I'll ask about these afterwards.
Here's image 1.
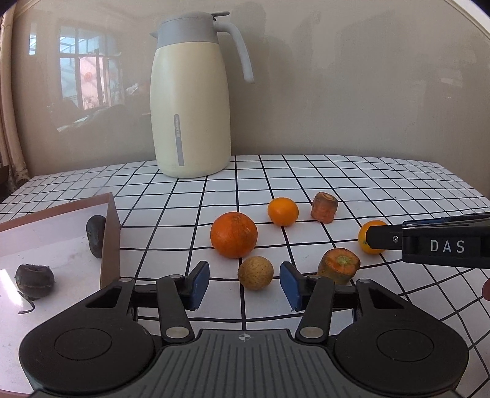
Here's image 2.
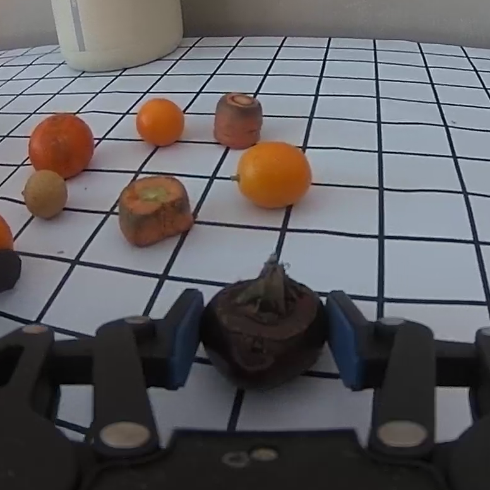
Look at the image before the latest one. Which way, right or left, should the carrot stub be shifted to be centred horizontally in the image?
Left
